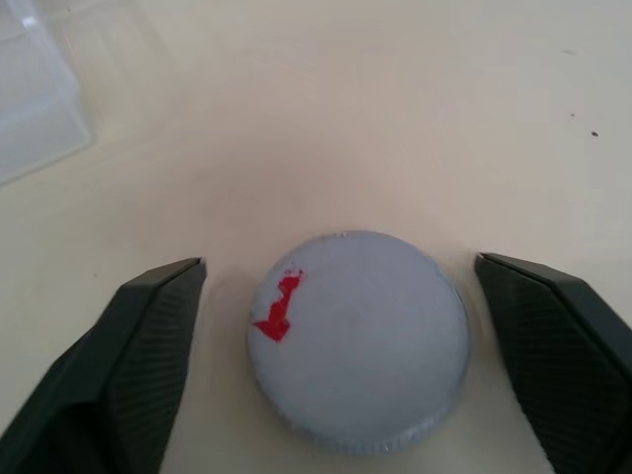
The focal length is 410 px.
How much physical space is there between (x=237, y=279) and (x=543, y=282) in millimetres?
72

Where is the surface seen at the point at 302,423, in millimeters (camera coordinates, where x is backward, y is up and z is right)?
(-80, -36, -3)

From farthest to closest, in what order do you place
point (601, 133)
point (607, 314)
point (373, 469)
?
point (601, 133), point (373, 469), point (607, 314)

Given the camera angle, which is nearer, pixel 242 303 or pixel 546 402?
pixel 546 402

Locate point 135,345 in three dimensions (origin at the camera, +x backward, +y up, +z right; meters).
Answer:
(-0.061, -0.016, -0.027)

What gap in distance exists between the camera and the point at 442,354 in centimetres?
8.4

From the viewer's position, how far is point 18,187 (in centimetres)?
13.5

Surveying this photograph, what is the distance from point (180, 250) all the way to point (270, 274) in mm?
38

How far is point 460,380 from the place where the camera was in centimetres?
8.4

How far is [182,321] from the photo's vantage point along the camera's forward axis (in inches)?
3.31

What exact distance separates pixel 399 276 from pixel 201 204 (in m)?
0.07

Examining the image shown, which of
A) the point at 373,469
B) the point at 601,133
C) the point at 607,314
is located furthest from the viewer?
the point at 601,133

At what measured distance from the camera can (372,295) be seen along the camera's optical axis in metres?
0.09

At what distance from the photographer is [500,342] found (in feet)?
0.31

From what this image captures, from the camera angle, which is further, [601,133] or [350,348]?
[601,133]

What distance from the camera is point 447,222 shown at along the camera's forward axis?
11.7 cm

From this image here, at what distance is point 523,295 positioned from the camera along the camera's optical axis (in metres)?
0.08

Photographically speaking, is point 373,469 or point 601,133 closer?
point 373,469

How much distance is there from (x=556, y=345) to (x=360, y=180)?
0.240ft

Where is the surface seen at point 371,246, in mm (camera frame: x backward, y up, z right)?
(-92, -2, 12)

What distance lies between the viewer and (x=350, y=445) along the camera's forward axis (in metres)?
0.08

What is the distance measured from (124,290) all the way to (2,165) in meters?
0.11
